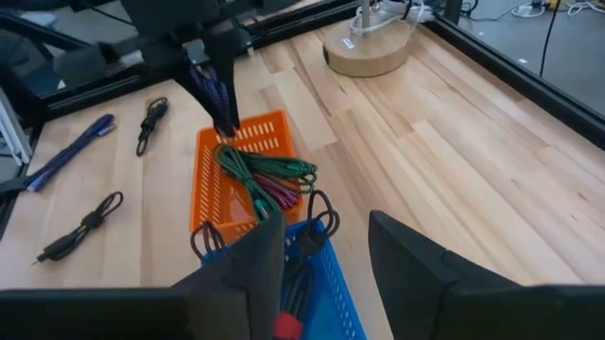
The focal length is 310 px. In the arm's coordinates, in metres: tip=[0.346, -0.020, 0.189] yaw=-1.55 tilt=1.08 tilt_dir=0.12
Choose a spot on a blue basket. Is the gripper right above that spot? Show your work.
Blue basket: at (333, 324)
Where the gripper would land: (352, 329)
Error right in the picture ~ -0.019 m
Error up in the picture ~ 0.018 m
Picture right, in the arm's axes = (cos(yaw), sin(yaw)) = (cos(-1.55), sin(-1.55)) = (0.021, -1.000)
Picture up, in the arm's axes = (-sin(yaw), cos(yaw)) = (1.000, 0.021)
Move = error right * picture right + error up * picture up = -0.019 * (0.021, -1.000) + 0.018 * (1.000, 0.021) = (0.018, 0.019) m
Goal = tip + move = (0.346, -0.020) + (0.018, 0.019) = (0.364, -0.001) m
Distance to move = sqrt(0.018**2 + 0.019**2) = 0.026 m
Lined up (within 0.02 m)? 0.026 >= 0.02, so no
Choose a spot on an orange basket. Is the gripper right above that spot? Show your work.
Orange basket: at (221, 204)
Where the gripper would land: (352, 329)
Error right in the picture ~ -0.142 m
Error up in the picture ~ 0.154 m
Picture right, in the arm's axes = (cos(yaw), sin(yaw)) = (cos(-1.55), sin(-1.55)) = (0.021, -1.000)
Picture up, in the arm's axes = (-sin(yaw), cos(yaw)) = (1.000, 0.021)
Move = error right * picture right + error up * picture up = -0.142 * (0.021, -1.000) + 0.154 * (1.000, 0.021) = (0.151, 0.145) m
Goal = tip + move = (0.346, -0.020) + (0.151, 0.145) = (0.497, 0.125) m
Distance to move = sqrt(0.151**2 + 0.145**2) = 0.209 m
Lined up (within 0.02 m)? 0.209 >= 0.02, so no
